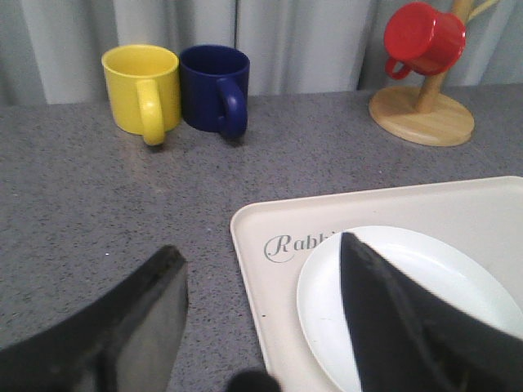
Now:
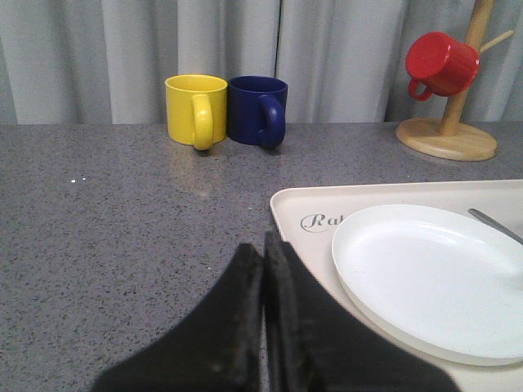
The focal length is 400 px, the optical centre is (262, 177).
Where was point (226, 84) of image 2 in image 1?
[177, 62]
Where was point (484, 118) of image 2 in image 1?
[463, 81]
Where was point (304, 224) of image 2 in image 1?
[268, 252]
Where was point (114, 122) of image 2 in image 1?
[49, 100]
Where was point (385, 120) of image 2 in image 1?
[358, 88]
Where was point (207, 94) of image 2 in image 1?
[154, 79]
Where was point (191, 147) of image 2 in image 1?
[141, 139]
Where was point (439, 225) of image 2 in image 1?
[410, 249]
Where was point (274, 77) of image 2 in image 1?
[234, 44]
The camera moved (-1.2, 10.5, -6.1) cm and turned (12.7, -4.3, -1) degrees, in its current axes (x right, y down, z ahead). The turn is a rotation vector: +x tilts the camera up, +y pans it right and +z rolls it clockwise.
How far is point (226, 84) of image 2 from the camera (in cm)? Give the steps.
Match in image 1: (177, 62)
Lens distortion: small
With the camera's turn undone = (177, 62) rotated by (-12.7, 4.3, 1) degrees = (212, 153)
Shift in y = 153 - 84 = 69 px
Pixels from centre = 153 - 177 = -24 px
Depth = (focal length × move down - pixels from centre × move ahead) / shift = (400 × 10.5 - (-24) × (-6.1)) / 69 = (4200 - 146.4) / 69 = 4053.6 / 69 = 58.7 cm
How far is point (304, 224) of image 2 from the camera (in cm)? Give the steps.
Match in image 1: (268, 252)
Lens distortion: small
With the camera's turn undone = (268, 252) rotated by (-12.7, 4.3, 1) degrees = (298, 350)
Shift in y = 350 - 224 = 126 px
Pixels from centre = 350 - 177 = 173 px
Depth = (focal length × move down - pixels from centre × move ahead) / shift = (400 × 10.5 - 173 × (-6.1)) / 126 = (4200 - (-1055.3)) / 126 = 5255.3 / 126 = 41.7 cm
